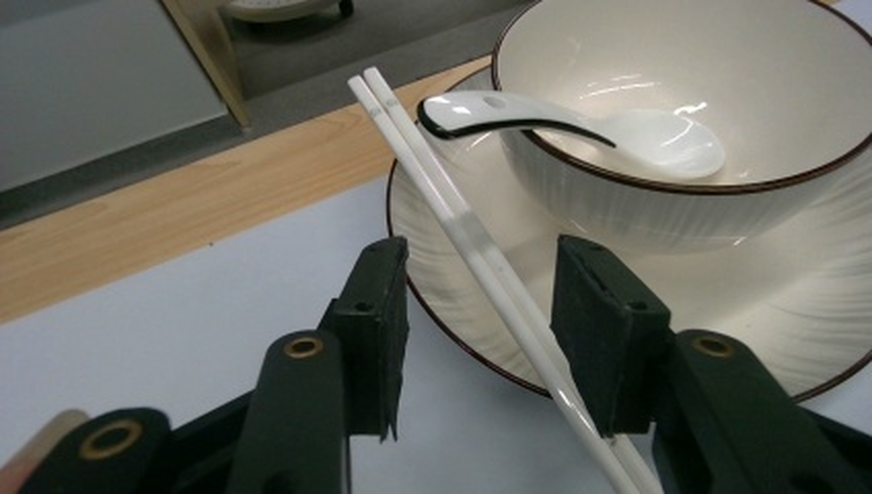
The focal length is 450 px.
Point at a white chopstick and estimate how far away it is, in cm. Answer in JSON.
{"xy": [609, 449], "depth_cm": 9.2}
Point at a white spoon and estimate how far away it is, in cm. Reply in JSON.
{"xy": [671, 147], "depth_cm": 17.6}
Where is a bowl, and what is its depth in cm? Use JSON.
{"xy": [755, 66], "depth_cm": 16.1}
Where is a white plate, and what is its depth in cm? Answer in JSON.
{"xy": [776, 291], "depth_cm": 15.7}
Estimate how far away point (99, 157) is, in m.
1.260
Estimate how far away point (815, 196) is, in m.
0.122
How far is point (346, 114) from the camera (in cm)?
29.7
